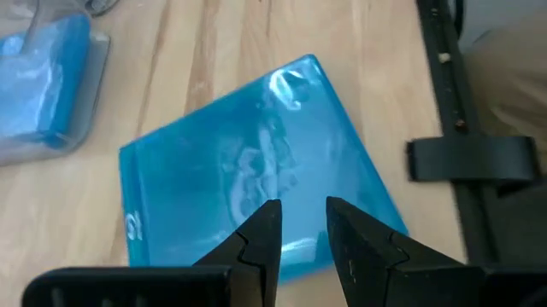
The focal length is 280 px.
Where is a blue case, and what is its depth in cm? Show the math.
Pixel: (267, 146)
Edge pixels: (129, 256), (360, 141)
Size in pixels = √((360 - 129)² + (256 - 141)²) = 258 px
Actual size ≈ 16.1 cm
Distance = focal length · actual size / size in pixels = 280 · 16.1 / 258 = 17.5 cm
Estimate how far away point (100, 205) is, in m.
0.230
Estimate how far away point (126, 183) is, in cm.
19.8
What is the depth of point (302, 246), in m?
0.156
